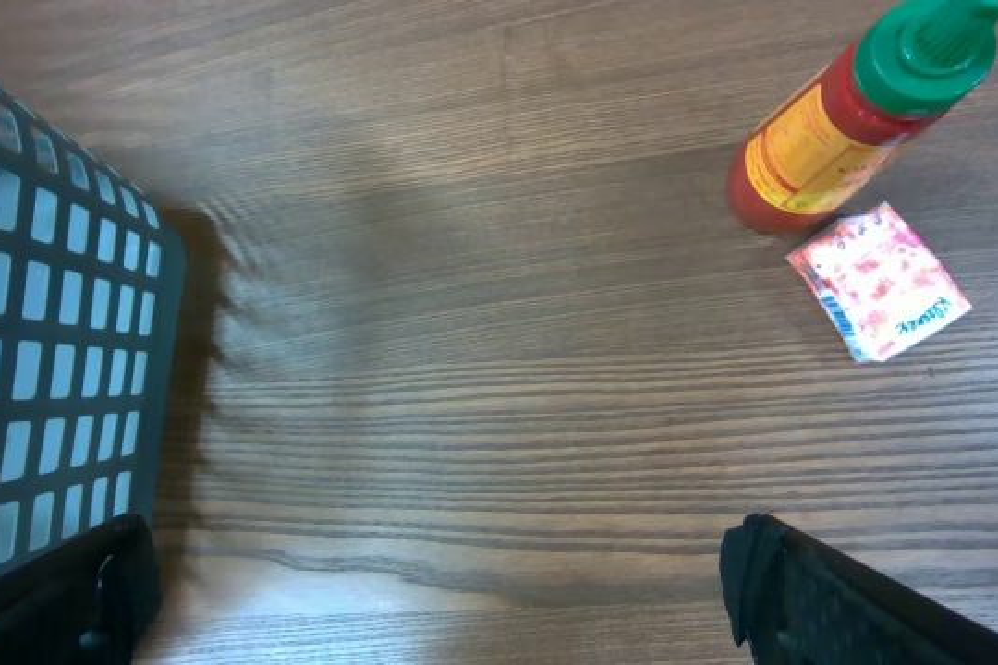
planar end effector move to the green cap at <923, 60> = Right: 16.5 cm, up: 6.7 cm
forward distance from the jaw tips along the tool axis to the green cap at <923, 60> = 15.6 cm
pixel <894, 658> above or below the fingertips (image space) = Below
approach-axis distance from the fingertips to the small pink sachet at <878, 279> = 23.0 cm
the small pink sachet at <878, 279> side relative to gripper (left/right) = Right
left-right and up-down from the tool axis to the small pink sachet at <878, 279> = Right: 23.2 cm, down: 4.3 cm
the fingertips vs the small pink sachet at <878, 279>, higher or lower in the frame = Lower
